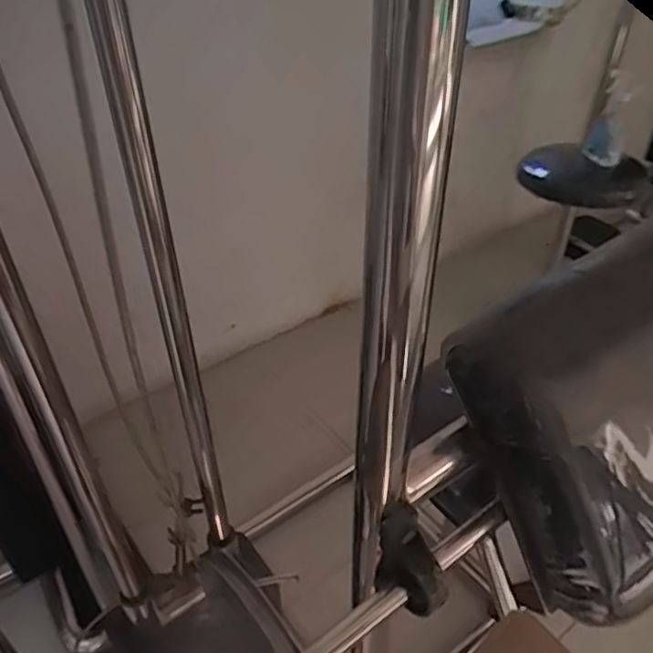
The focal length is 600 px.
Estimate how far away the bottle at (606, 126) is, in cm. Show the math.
Edge pixels: (630, 75), (594, 163)
Real size ≈ 26.2 cm
Size in the image = √((630 − 594)² + (163 − 75)²) = 95 px
Distance from the camera = focal length × real size / size in the image = 600 × 26.2 / 95 = 165.5 cm
